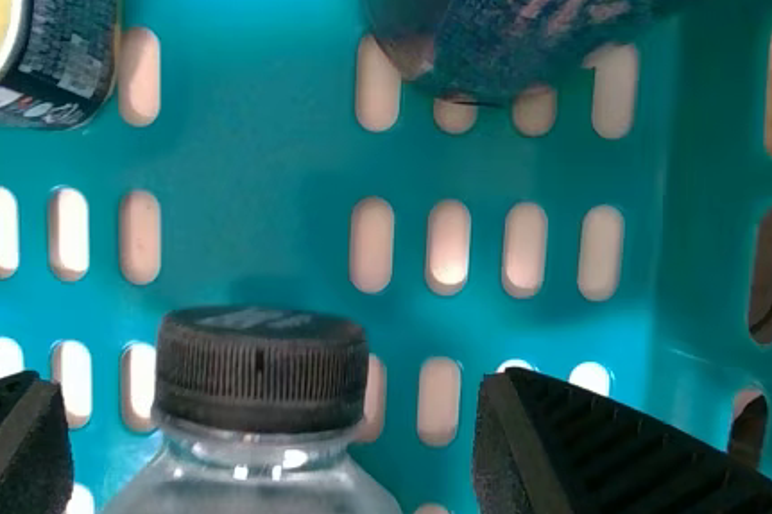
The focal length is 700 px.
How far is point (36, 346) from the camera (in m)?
0.18
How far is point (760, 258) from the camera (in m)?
0.13
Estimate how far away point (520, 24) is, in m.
0.10
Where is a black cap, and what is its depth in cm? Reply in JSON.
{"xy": [257, 369], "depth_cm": 11.5}
